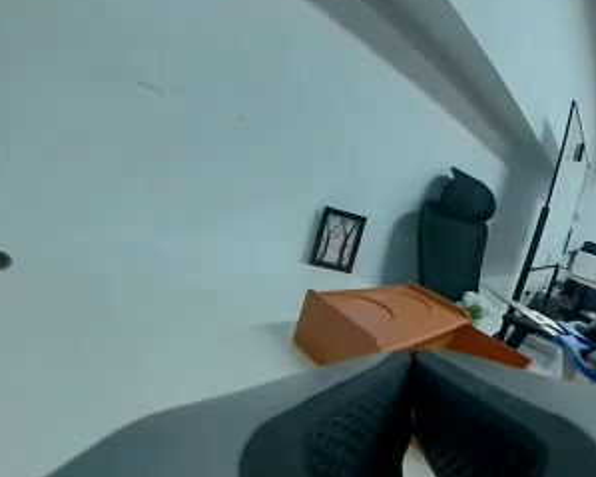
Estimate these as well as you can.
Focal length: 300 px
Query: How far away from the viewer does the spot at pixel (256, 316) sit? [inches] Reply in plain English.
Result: The range from the camera to the spot at pixel (256, 316) is 20.4 inches.
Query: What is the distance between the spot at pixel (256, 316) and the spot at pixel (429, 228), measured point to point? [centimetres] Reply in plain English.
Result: The distance separating the spot at pixel (256, 316) and the spot at pixel (429, 228) is roughly 69.2 centimetres.
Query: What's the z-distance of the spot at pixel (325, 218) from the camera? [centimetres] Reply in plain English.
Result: From the lens, the spot at pixel (325, 218) is about 79.0 centimetres away.
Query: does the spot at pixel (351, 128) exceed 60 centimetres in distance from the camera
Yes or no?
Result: yes
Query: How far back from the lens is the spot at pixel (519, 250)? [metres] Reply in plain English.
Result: Measured from the camera, the spot at pixel (519, 250) is 1.987 metres away.
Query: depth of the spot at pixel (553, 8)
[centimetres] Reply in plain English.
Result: The camera sees the spot at pixel (553, 8) at a depth of 91.4 centimetres.
